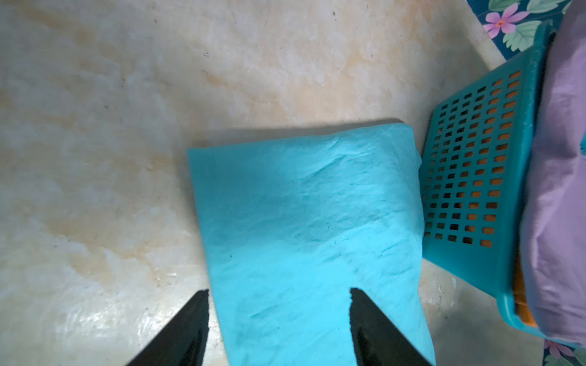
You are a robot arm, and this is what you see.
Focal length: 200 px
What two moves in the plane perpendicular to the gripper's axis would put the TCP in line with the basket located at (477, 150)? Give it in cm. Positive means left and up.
[-19.3, 2.3]

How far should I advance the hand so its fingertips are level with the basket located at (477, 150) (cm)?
13.5

